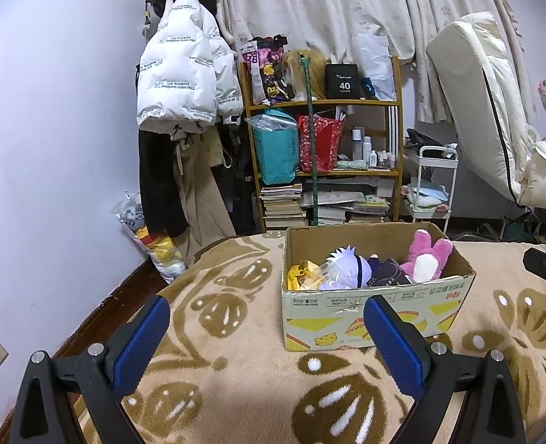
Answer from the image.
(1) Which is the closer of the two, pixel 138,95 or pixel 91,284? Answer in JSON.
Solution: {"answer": "pixel 138,95"}
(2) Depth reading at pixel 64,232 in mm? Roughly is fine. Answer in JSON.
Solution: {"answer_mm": 707}
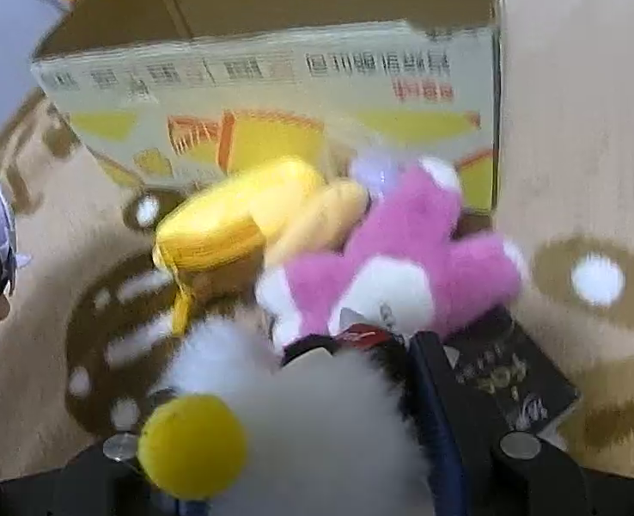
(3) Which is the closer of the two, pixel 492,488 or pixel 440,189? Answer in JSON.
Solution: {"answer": "pixel 492,488"}
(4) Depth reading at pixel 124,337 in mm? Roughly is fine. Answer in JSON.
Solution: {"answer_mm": 283}
